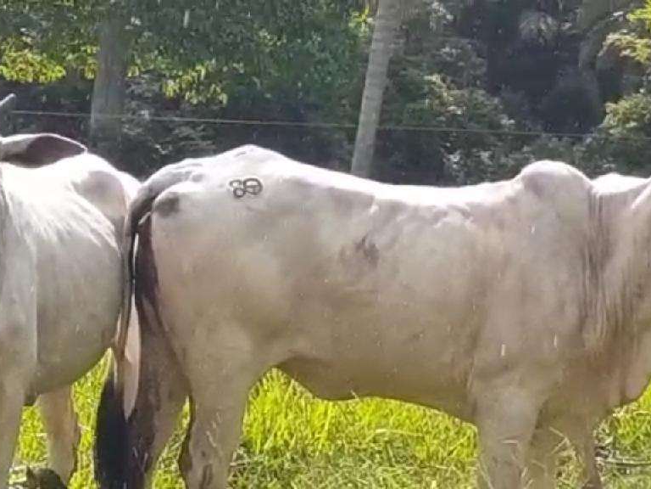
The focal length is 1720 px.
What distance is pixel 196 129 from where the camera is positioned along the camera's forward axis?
24.7 meters

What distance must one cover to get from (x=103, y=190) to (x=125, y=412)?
3.09ft

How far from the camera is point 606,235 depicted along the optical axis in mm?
6488

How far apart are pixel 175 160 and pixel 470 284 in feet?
59.8

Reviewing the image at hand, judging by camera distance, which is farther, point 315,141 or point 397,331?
point 315,141

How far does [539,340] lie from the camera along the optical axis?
243 inches

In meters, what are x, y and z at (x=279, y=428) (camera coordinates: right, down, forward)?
(-0.21, 0.83, 7.77)

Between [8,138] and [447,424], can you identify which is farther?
[447,424]

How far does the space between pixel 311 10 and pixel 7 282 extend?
66.5 ft

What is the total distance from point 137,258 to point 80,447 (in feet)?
4.58

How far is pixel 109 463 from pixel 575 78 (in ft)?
87.3

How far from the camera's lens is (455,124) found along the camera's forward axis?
27563 millimetres

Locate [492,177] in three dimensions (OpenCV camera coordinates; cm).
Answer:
(230, -93, 2374)

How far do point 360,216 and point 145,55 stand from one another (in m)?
19.1

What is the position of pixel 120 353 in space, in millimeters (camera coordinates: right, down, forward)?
(-784, 417, 6596)

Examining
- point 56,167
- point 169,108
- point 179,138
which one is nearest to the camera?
point 56,167

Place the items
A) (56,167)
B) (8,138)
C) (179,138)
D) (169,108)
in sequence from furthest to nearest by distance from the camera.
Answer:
(169,108) → (179,138) → (56,167) → (8,138)

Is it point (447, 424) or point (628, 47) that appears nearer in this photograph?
point (447, 424)

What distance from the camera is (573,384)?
6319mm

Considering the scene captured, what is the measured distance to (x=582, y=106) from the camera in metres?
31.7

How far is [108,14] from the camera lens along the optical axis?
24.6 m

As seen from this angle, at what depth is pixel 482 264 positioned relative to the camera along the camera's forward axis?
246 inches

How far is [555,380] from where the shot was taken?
621cm
